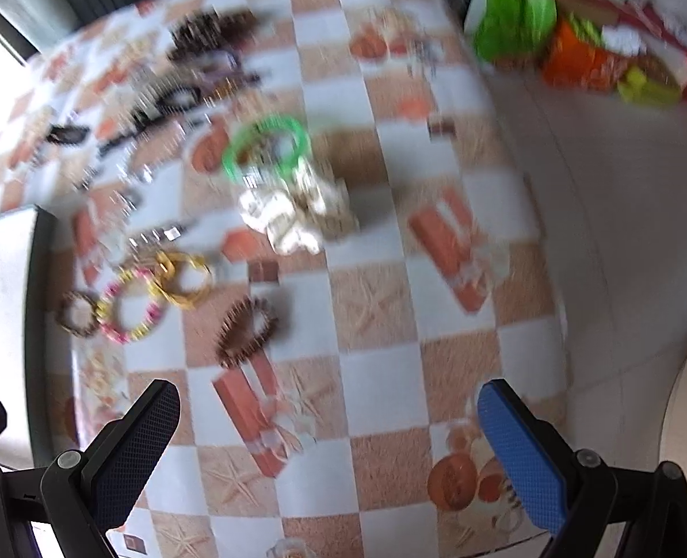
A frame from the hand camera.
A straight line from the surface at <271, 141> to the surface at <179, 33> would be 20.6 centimeters long.
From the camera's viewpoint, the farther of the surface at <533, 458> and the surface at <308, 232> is the surface at <308, 232>.
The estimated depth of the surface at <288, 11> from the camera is 35.7 centimeters.
